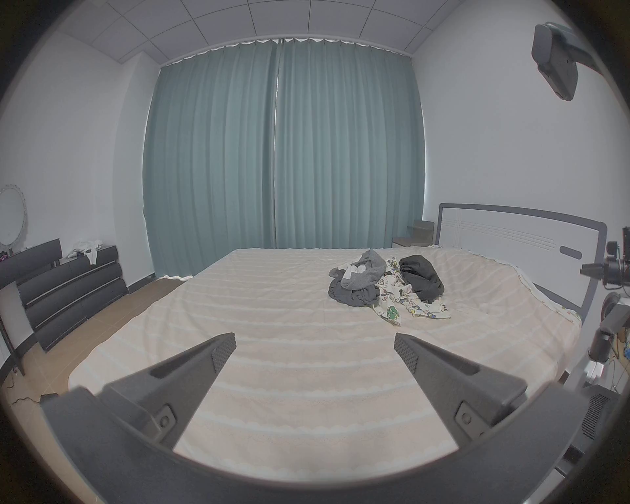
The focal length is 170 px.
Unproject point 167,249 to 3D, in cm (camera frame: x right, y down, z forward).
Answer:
(-176.2, -3.0, 164.8)

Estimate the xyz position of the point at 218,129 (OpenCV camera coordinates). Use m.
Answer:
(-0.996, -1.263, 1.368)

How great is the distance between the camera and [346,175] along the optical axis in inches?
62.89

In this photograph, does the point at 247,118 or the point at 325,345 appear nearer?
the point at 325,345

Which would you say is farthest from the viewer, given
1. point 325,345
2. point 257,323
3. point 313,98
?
point 313,98

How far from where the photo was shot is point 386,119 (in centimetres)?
147.1

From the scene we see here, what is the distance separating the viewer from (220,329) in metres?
0.445

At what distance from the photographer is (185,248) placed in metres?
1.677

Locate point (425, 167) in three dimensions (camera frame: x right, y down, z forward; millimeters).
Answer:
(1264, -961, 1615)

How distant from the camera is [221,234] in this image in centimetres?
166.7

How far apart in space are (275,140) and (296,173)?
0.392m

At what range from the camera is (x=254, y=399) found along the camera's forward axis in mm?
252

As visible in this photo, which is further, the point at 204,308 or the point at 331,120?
the point at 331,120

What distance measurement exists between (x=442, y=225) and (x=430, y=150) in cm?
86.2

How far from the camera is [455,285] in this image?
0.687 metres

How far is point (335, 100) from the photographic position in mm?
1385

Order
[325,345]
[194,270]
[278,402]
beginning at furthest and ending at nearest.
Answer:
1. [194,270]
2. [325,345]
3. [278,402]

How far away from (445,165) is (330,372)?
1937mm

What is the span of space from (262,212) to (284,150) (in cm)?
65.3

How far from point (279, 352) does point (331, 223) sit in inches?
56.89

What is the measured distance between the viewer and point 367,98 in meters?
1.391

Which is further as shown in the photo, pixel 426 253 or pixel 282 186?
pixel 282 186

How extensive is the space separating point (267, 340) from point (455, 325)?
23.03 inches
